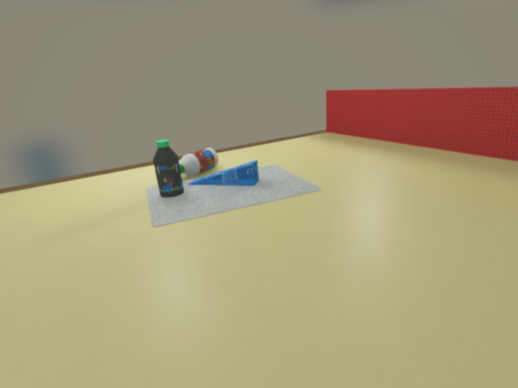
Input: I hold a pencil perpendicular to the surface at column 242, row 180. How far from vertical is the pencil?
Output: 90°.
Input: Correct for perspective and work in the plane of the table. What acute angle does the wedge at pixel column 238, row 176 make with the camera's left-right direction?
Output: 15°.
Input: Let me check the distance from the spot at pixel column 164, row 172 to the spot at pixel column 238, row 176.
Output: 7.2 inches.
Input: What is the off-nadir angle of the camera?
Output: 70°.
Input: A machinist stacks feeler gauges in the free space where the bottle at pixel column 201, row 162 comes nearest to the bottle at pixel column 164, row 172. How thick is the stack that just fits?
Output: 3.0 inches.
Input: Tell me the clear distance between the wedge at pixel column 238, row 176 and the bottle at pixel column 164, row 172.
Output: 1.5 inches.
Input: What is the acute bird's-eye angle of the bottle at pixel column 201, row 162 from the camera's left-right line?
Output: 57°.
